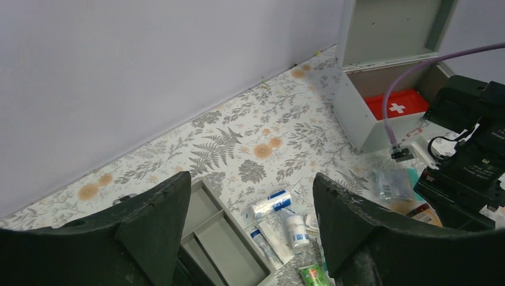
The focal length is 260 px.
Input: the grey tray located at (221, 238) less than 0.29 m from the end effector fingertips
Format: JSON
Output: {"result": false}
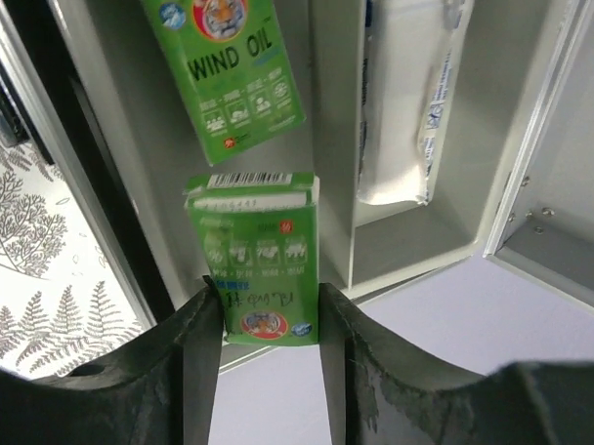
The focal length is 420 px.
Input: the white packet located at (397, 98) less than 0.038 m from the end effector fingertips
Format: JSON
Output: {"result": false}
